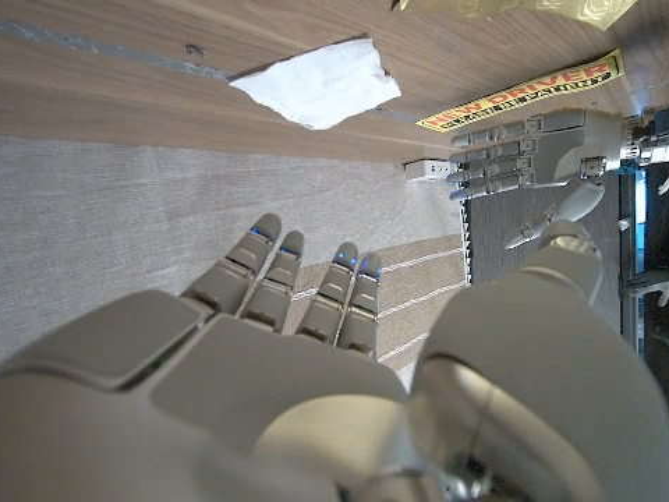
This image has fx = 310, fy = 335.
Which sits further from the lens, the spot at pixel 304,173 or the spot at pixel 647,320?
spot at pixel 647,320
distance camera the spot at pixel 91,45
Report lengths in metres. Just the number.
0.252
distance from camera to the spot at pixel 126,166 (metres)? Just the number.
0.489
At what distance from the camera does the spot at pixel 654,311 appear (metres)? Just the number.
1.277
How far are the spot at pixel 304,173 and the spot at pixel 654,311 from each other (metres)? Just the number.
1.653
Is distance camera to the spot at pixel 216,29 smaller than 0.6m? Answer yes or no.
yes
